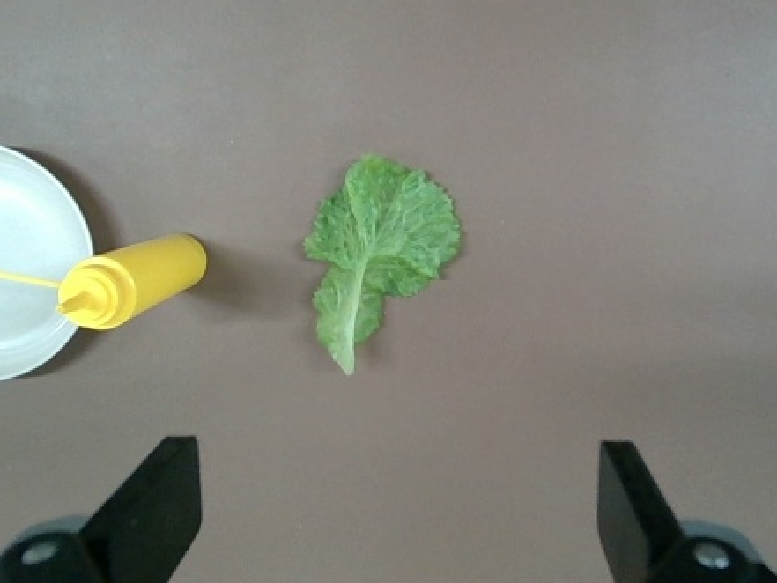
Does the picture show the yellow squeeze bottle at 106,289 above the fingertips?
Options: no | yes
yes
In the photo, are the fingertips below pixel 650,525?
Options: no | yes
no
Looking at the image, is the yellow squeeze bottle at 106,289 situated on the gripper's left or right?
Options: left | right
left
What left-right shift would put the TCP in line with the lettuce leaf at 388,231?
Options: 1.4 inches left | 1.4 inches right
1.4 inches left
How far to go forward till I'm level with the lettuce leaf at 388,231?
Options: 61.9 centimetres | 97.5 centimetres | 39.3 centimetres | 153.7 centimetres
39.3 centimetres
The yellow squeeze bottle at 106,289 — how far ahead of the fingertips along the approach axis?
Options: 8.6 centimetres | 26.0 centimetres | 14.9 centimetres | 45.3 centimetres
26.0 centimetres
